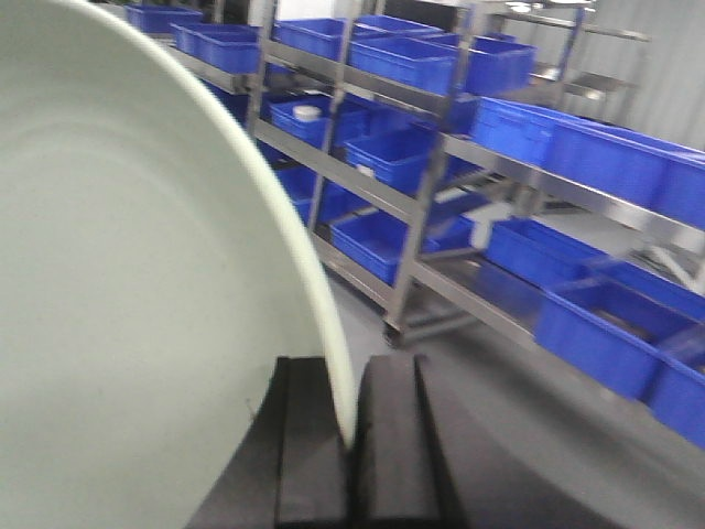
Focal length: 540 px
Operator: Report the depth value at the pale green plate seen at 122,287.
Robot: 149 mm
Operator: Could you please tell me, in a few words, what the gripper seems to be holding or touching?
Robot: A large, pale, smooth, round-edged object
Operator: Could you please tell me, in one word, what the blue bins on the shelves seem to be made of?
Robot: Plastic
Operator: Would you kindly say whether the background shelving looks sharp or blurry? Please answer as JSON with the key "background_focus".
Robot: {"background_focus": "blurry"}
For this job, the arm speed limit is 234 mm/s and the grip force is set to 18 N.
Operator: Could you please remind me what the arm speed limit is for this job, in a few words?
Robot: 234 mm/s
